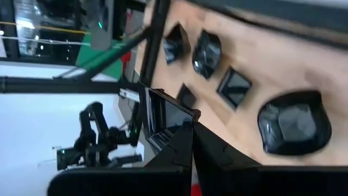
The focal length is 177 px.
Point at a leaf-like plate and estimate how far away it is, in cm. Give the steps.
Pixel: (294, 125)
Edges: (287, 93), (301, 154)
Size in pixels = √((301 − 287)² + (154 − 93)²) = 63 px
Physical size ≈ 8.1 cm
Depth = focal length × physical size ÷ size in pixels = 177 × 8.1 ÷ 63 = 22.8 cm
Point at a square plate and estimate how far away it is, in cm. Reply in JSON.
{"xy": [162, 121], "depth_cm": 13.9}
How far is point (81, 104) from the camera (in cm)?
343.5
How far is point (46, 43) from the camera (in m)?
3.218
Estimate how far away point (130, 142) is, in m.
0.770
